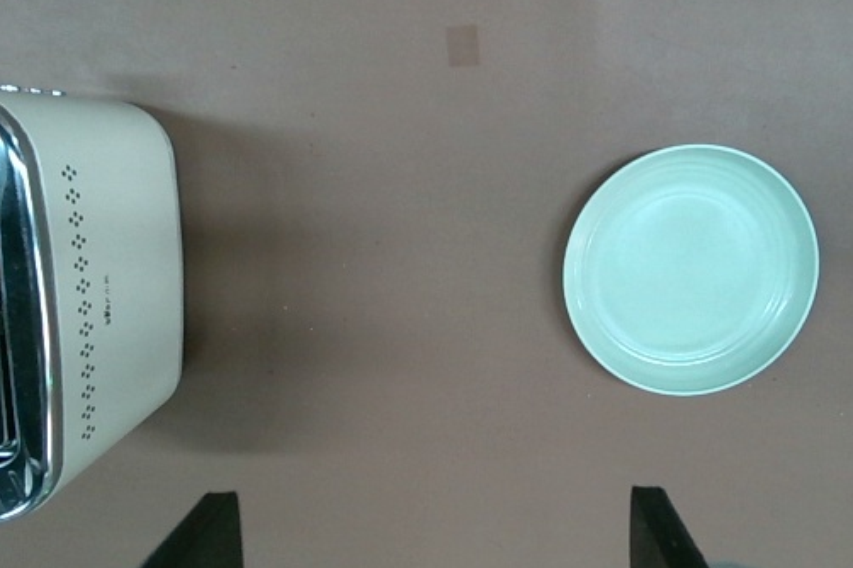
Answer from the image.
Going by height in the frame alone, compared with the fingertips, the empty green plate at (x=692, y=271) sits higher.
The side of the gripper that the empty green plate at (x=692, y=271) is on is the right.
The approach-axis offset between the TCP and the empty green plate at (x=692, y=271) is 14 inches.
